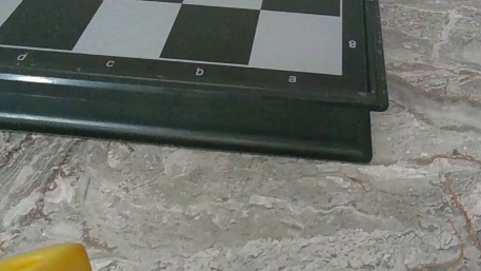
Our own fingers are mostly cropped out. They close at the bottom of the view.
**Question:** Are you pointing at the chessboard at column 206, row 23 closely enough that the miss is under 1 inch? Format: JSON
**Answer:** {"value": false}

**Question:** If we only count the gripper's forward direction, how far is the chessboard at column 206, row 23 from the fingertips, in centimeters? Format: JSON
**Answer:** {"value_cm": 12.6}

